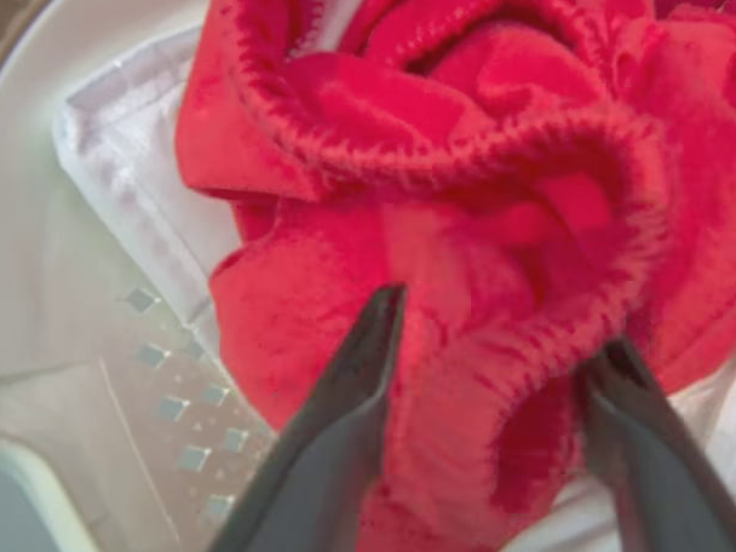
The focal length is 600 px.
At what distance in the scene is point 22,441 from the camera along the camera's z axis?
0.119 meters

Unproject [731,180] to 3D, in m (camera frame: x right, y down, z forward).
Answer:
(0.063, -0.017, 0.092)

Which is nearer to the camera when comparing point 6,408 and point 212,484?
point 6,408

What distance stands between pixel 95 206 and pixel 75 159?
0.011m

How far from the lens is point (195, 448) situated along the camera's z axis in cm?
15.1

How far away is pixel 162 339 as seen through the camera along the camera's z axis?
0.505ft

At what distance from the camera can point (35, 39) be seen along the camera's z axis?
11.5 centimetres

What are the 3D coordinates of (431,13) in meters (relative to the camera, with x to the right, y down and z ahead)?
(0.012, -0.050, 0.109)

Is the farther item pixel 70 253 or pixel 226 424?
pixel 226 424

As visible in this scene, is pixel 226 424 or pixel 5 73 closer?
pixel 5 73

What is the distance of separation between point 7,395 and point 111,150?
0.051 metres

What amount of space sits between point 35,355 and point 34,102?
0.158 ft

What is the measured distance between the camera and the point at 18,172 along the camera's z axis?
0.398 ft

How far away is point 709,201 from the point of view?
9.3 centimetres

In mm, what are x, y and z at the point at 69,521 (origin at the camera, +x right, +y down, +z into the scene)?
(-54, 45, 117)

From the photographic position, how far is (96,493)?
4.91 inches

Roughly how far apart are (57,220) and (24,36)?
0.035 metres

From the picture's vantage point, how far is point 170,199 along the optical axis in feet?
0.466

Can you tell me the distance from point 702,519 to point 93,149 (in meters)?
0.126

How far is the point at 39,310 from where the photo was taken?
0.418ft
